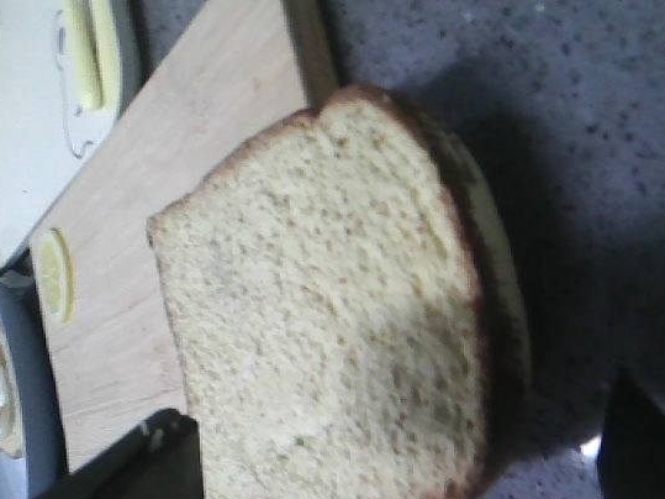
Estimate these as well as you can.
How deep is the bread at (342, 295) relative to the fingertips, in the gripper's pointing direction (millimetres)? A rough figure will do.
45 millimeters

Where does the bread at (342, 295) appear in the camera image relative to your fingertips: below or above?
above

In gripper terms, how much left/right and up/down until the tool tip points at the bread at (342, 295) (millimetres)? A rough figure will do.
14 millimeters to the left, 14 millimeters up

